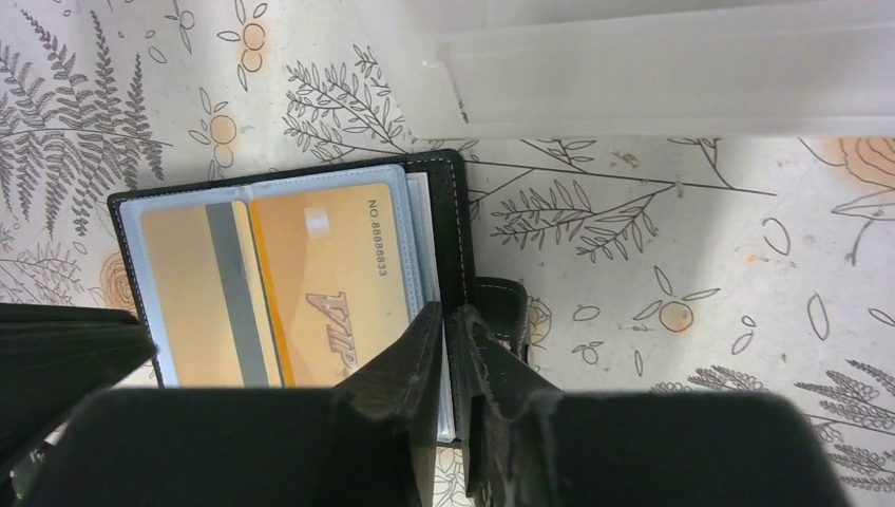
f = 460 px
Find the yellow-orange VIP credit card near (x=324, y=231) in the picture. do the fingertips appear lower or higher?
Lower.
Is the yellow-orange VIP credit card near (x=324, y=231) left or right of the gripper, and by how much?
Left by 4.2cm.
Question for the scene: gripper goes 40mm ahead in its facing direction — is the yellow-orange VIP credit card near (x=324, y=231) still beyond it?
No.
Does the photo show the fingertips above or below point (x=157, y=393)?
Above.
